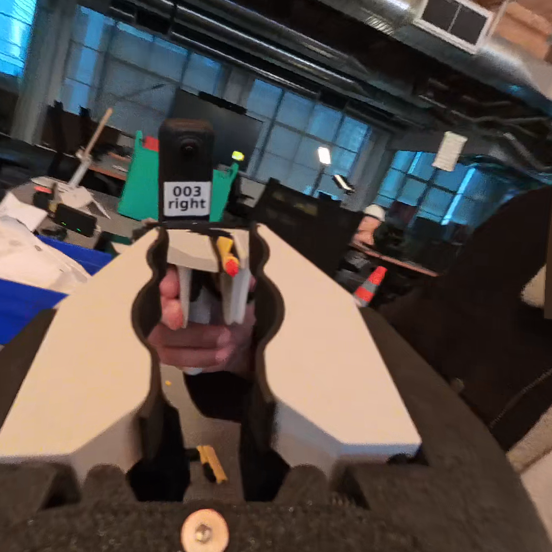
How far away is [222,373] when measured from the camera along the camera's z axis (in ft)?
1.161

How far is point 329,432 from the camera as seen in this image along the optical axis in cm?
6.9

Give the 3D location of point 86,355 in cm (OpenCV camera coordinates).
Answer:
(-4.0, 1.7, 7.5)

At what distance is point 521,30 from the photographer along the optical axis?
4.244 meters

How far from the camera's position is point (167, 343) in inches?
10.82

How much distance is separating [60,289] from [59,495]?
21.82 inches

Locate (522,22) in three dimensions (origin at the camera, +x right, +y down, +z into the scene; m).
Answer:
(2.336, -2.489, 4.213)

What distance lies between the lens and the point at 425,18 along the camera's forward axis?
3513 millimetres

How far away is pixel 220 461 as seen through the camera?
46.7cm

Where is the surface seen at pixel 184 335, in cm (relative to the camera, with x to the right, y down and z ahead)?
(-6.9, 4.3, 27.3)

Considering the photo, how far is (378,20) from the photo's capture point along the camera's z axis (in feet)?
12.052

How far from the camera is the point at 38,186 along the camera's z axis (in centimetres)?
135.4

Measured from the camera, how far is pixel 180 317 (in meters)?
0.232
